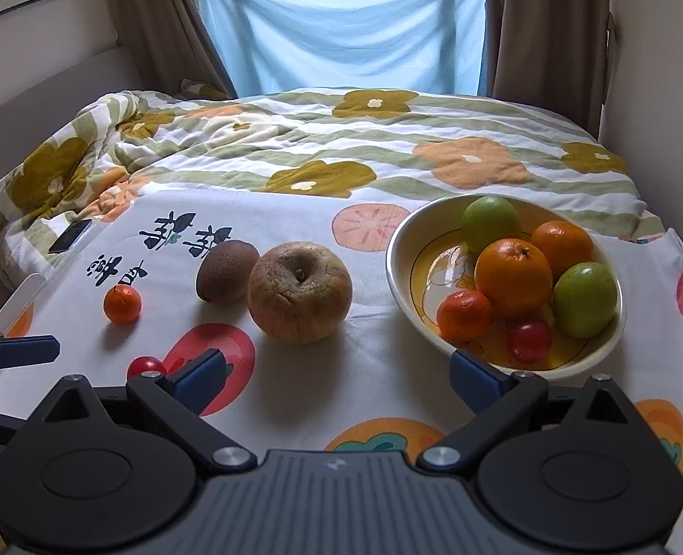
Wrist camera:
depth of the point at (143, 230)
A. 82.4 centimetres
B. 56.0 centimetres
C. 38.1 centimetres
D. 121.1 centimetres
C.
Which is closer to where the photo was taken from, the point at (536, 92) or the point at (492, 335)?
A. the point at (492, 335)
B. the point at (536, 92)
A.
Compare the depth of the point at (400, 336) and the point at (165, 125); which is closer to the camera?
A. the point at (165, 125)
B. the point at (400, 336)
B.
